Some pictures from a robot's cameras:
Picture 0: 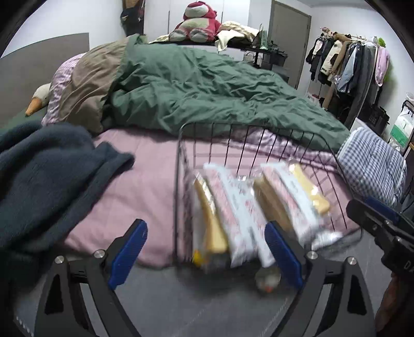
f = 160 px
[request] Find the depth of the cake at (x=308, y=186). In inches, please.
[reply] 8.4
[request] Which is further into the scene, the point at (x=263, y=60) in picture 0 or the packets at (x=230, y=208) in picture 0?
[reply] point at (x=263, y=60) in picture 0
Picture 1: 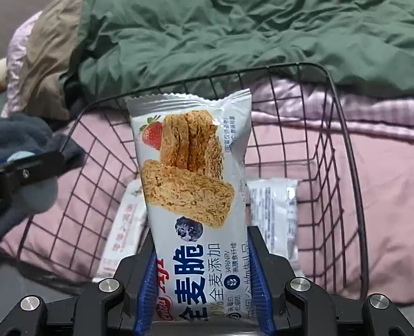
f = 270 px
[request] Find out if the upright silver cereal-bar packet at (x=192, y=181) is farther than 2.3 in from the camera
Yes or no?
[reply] Yes.
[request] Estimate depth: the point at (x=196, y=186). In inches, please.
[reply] 4.0
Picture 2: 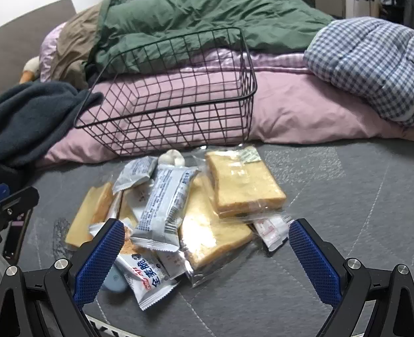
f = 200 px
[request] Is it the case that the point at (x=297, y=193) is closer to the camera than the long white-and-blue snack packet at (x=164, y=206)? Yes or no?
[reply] No.
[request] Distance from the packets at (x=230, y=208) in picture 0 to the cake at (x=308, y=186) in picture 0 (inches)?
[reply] 5.3
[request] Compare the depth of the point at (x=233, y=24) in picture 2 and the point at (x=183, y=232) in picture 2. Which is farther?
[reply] point at (x=233, y=24) in picture 2
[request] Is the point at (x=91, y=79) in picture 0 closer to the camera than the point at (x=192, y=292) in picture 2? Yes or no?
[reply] No.
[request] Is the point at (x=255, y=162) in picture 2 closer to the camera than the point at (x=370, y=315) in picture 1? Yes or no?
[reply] No.
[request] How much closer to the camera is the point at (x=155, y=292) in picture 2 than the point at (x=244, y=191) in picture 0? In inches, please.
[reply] 2.7
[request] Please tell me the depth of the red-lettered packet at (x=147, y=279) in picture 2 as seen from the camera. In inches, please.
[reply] 7.4
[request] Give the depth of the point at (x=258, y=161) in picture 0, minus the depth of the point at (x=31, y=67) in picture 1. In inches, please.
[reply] -9.7
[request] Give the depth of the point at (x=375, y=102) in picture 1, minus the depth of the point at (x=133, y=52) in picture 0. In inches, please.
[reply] -6.1
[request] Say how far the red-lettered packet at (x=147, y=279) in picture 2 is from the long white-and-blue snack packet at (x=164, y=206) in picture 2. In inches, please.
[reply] 3.3
